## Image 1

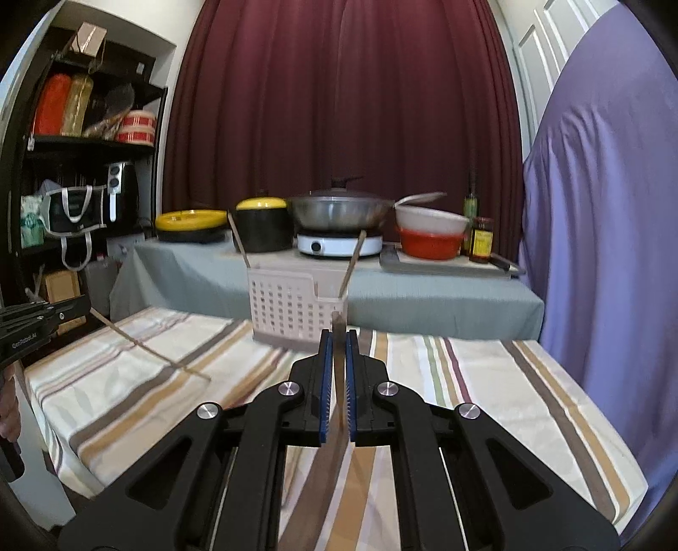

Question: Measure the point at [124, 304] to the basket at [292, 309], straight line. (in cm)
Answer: 79.6 centimeters

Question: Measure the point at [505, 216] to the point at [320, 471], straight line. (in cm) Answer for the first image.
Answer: 96.1 centimeters

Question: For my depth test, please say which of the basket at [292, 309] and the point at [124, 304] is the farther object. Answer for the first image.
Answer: the point at [124, 304]

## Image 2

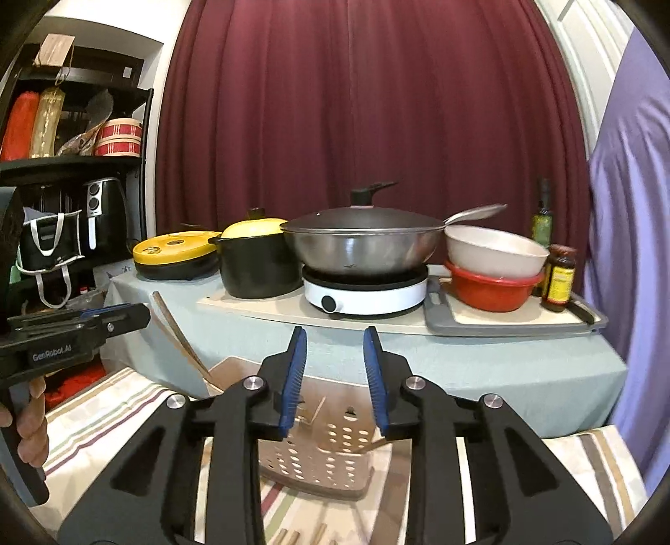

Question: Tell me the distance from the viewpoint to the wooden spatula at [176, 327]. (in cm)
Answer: 21.7 centimeters

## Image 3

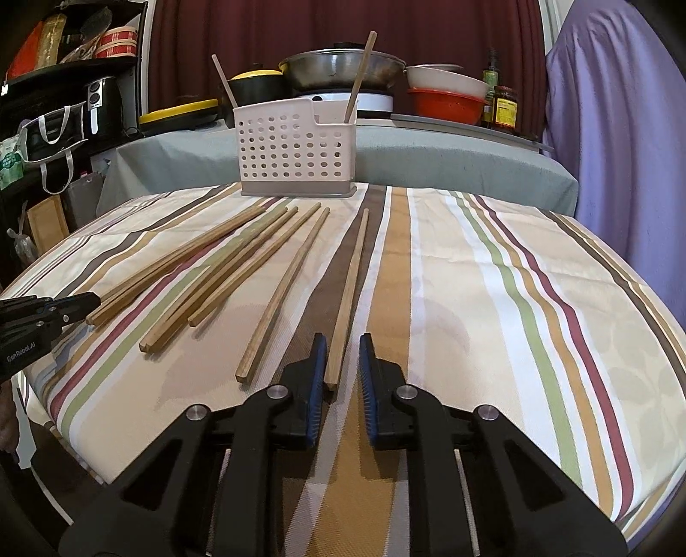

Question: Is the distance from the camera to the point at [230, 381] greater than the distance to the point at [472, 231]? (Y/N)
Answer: N

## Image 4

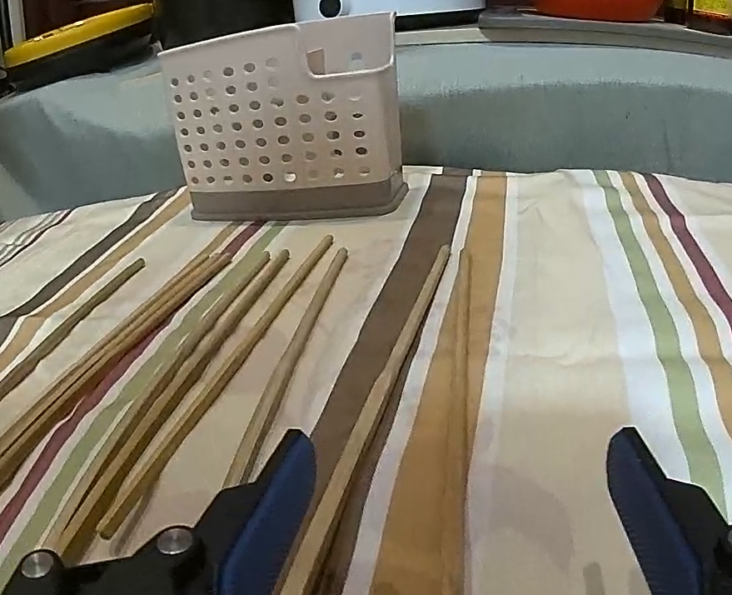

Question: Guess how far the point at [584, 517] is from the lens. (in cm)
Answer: 14.3 centimeters

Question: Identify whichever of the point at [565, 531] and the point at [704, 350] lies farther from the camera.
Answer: the point at [704, 350]

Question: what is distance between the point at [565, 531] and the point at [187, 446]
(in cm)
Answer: 14.9 centimeters

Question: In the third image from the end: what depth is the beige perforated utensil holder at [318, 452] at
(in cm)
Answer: 19.8 centimeters

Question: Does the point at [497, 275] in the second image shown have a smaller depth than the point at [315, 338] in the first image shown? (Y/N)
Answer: Y

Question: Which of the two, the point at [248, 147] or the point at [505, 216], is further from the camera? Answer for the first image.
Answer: the point at [248, 147]

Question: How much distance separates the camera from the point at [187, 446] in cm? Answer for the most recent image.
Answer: 19.9 centimeters

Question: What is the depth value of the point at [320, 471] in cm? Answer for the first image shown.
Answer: 21.2 centimeters

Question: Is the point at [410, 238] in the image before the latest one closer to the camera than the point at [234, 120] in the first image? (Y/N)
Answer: Y

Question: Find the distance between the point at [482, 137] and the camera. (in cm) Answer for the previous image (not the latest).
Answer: 47.8 centimeters

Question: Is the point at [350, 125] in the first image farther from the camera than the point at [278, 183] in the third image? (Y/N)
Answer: Y

